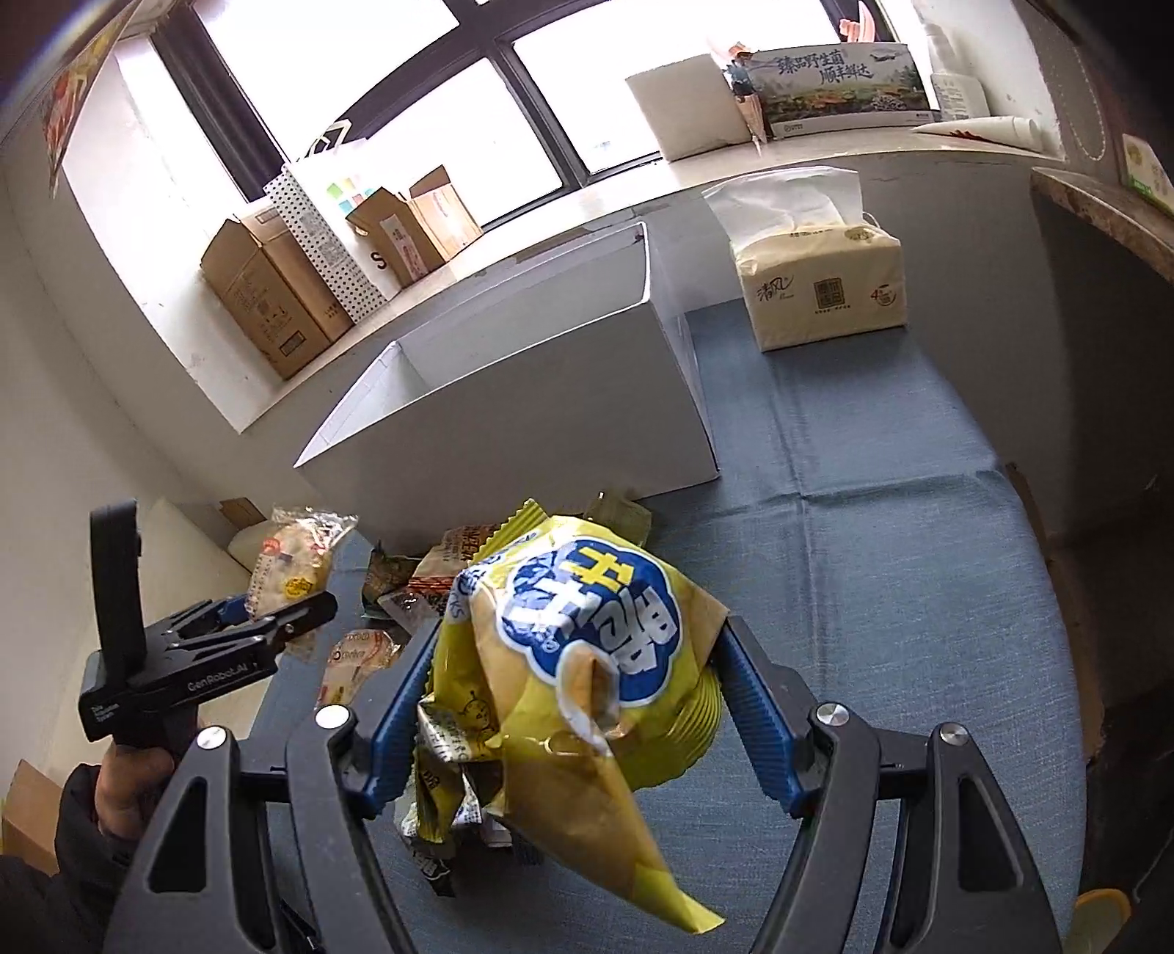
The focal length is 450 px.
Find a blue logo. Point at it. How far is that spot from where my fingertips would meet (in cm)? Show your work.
Where the fingertips would meet: pixel (582, 632), depth ≈ 12.9 cm
Blue logo: pixel (601, 594), depth ≈ 8.5 cm
Ahead = object depth - fingertip depth = 8.5 - 12.9 = -4.4 cm
Right of the fingertips ≈ 0.3 cm
Down from the fingertips ≈ -2.0 cm
Total distance = sqrt(ahead^2 + right^2 + down^2) = sqrt((-4.4)^2 + 0.3^2 + (-2.0)^2) = 4.8 cm
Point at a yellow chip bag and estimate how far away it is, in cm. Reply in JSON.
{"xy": [572, 674], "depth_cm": 7.4}
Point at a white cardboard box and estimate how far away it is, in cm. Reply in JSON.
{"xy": [556, 389], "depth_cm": 22.9}
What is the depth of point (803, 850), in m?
0.042
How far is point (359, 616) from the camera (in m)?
0.337
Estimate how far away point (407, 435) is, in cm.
26.1
